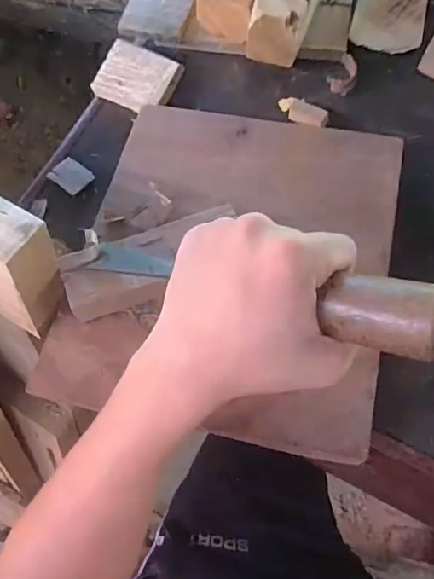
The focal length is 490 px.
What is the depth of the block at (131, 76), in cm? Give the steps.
Opposite edges: (101, 63), (172, 93)
Actual size ~ 7.0 cm
Apparent size = sqrt((172 - 101)**2 + (93 - 63)**2) = 77 px
Distance from the camera = focal length * actual size / apparent size = 490 * 7.0 / 77 = 44.5 cm
